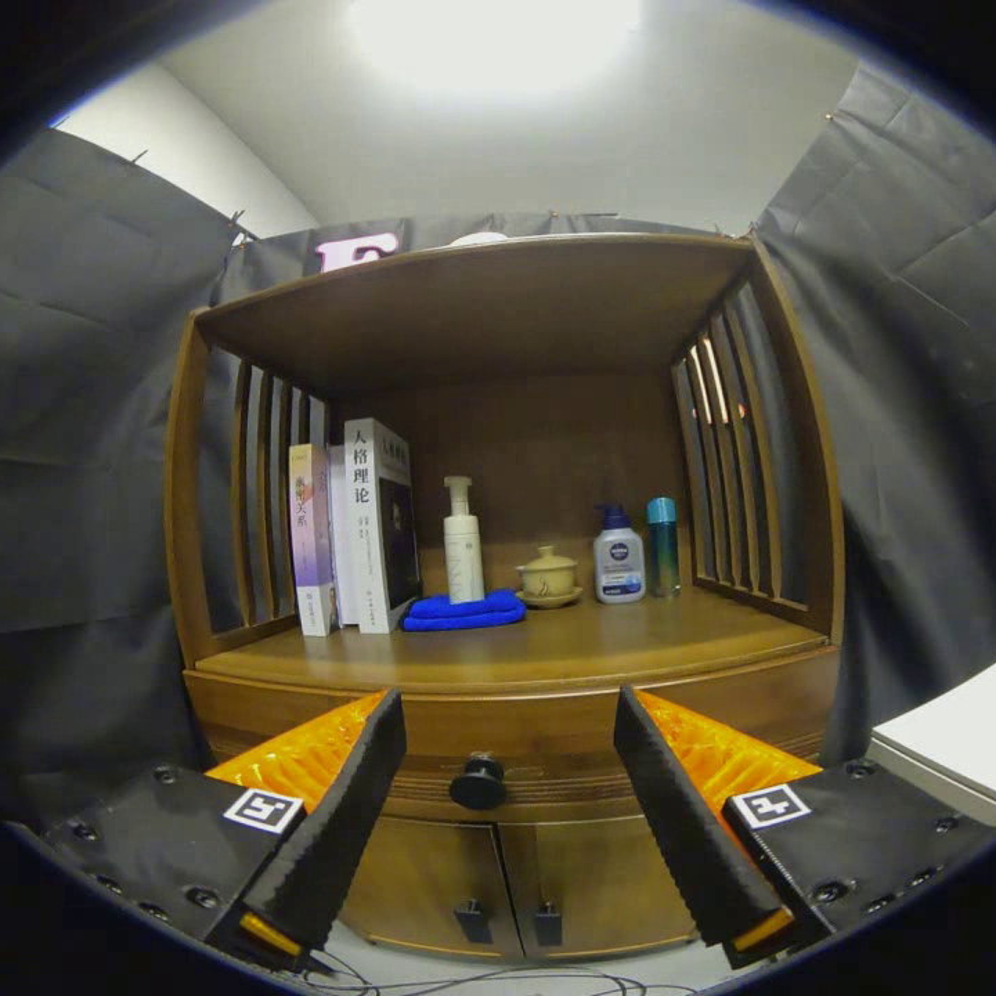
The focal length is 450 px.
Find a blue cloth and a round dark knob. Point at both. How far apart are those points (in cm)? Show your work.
Blue cloth: at (483, 613), depth ≈ 46.4 cm
Round dark knob: at (477, 786), depth ≈ 22.3 cm
Difference in the image plane ≈ 6.8 cm
Depth difference = 46.4 - 22.3 = 24.1 cm
Distance = √(difference in the image plane² + depth difference²) = √(6.8² + 24.1²) = 25.0 cm
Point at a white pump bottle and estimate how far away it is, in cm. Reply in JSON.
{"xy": [458, 523], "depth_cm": 53.7}
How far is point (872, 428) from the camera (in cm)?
83.9
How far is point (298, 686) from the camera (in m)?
0.284
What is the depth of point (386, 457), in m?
0.518
